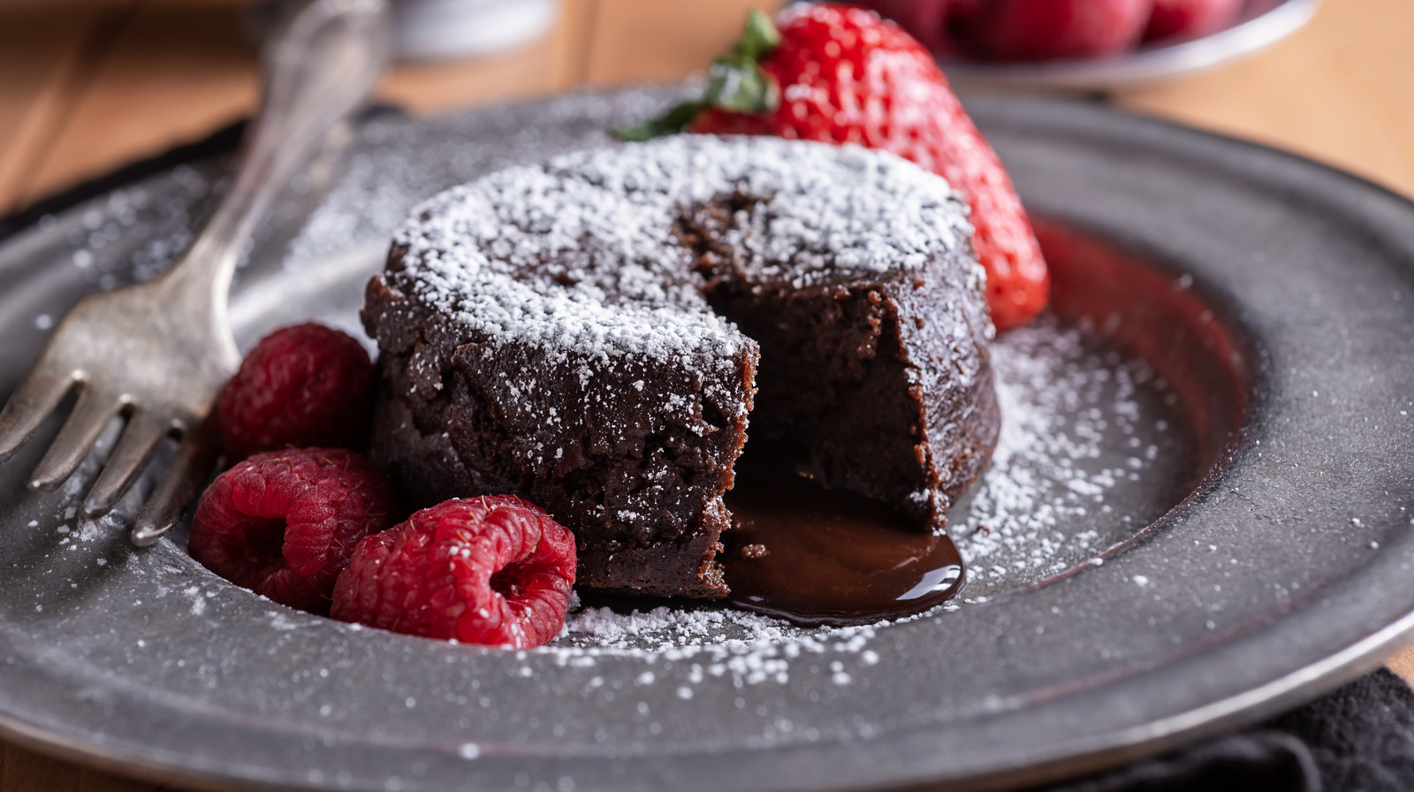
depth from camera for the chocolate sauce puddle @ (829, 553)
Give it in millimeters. ~209 mm
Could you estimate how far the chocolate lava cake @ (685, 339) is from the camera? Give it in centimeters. ~19.7 cm
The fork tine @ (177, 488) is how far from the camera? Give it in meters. ~0.207 m
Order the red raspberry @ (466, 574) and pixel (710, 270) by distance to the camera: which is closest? The red raspberry @ (466, 574)
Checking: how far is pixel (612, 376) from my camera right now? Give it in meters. ~0.196 m
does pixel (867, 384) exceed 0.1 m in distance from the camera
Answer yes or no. Yes
